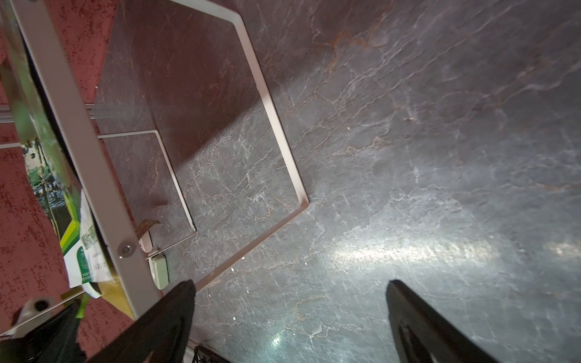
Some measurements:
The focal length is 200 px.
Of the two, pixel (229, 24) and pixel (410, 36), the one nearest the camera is pixel (410, 36).
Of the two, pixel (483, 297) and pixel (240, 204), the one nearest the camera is pixel (483, 297).
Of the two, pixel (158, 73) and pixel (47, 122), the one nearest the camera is pixel (47, 122).
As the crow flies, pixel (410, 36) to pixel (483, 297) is 18.2 centimetres.
